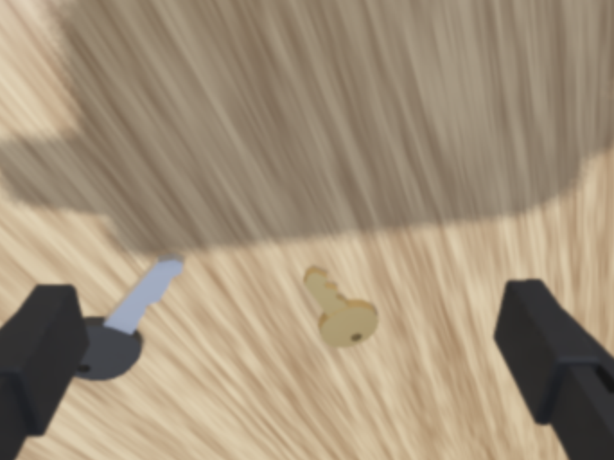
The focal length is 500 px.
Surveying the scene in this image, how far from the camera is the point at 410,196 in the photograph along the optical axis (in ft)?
0.462

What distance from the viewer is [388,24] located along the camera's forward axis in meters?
0.108

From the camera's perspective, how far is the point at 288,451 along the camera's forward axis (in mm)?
217

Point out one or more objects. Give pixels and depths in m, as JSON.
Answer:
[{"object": "key", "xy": [122, 324], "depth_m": 0.146}]

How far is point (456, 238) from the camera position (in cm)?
15.5

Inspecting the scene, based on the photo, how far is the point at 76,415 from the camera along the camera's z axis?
0.174 metres

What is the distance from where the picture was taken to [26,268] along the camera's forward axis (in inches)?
5.17

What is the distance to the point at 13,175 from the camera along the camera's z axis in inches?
4.49

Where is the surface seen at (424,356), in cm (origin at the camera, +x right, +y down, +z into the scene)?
(4.5, 4.7, 19.3)

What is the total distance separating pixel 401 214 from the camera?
144 millimetres
